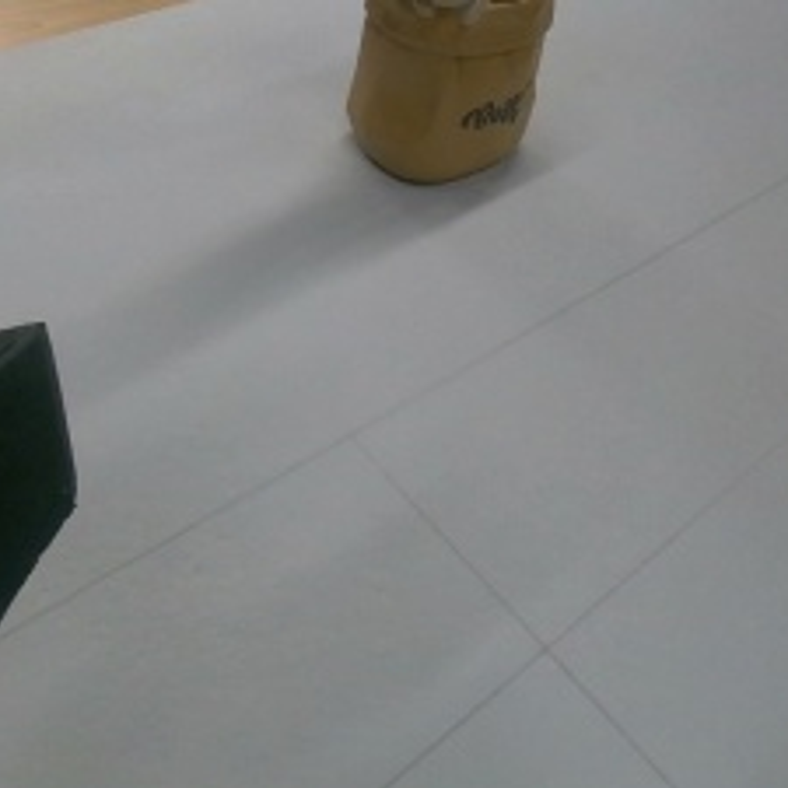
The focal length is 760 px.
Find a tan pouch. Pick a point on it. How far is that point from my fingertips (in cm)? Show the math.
Where the fingertips would meet: pixel (432, 387), depth ≈ 10.8 cm
Tan pouch: pixel (446, 61), depth ≈ 29.9 cm
Ahead = object depth - fingertip depth = 29.9 - 10.8 = 19.1 cm
Right of the fingertips ≈ 1.4 cm
Down from the fingertips ≈ -13.7 cm
Total distance = √(ahead² + right² + down²) = √(19.1² + 1.4² + (-13.7)²) = 23.5 cm
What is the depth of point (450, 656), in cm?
21.2
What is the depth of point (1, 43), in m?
0.42
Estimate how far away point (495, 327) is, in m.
0.29
